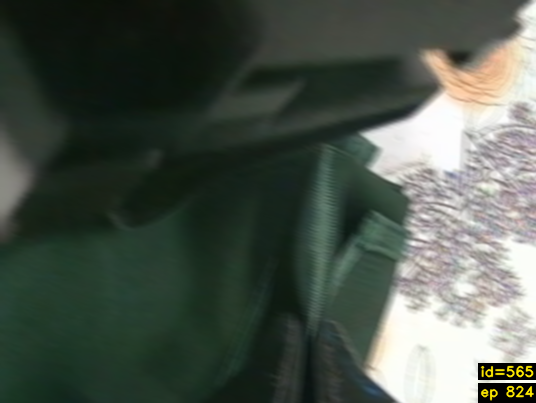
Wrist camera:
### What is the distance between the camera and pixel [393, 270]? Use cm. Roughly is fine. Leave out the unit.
19

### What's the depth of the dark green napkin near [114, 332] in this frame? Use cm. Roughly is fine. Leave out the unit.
16

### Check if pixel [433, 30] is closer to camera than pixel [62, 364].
Yes.

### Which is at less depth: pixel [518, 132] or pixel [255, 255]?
pixel [255, 255]

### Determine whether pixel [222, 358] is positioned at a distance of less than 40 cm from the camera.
Yes.

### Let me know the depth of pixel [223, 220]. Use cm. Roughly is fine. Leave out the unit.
17

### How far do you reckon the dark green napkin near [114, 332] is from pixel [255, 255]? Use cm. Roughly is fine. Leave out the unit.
4

